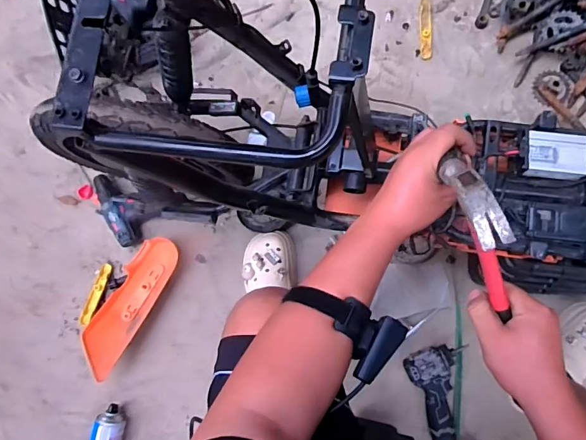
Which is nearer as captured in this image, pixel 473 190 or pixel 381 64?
pixel 473 190

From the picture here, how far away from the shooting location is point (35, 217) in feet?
3.582

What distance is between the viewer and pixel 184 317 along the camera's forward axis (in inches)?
39.69

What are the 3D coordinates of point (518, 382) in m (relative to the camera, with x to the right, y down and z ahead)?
(0.205, 0.147, 0.365)

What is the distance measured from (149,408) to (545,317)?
0.928 m

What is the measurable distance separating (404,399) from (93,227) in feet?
2.731

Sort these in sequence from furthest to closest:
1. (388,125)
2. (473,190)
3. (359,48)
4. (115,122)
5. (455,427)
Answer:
(455,427)
(388,125)
(115,122)
(359,48)
(473,190)

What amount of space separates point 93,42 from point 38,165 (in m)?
0.773

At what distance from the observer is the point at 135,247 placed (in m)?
1.042

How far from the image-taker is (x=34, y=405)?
1026mm

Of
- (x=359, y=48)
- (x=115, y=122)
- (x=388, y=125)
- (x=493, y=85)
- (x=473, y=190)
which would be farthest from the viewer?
(x=493, y=85)

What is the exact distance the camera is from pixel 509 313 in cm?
39.1

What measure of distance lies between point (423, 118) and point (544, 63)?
20.11 inches

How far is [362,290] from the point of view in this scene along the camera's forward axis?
41.2 cm

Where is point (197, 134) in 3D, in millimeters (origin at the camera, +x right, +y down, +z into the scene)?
(-153, -137, 701)

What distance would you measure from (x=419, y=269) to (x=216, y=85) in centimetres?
66.5

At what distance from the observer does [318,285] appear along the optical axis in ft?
1.338

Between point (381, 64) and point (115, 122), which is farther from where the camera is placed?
point (381, 64)

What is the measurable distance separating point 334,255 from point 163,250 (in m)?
0.688

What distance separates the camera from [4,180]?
1062 mm

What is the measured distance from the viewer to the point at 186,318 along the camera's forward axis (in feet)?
3.313

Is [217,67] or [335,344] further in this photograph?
[217,67]

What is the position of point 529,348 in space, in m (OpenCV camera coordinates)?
(0.216, 0.117, 0.366)
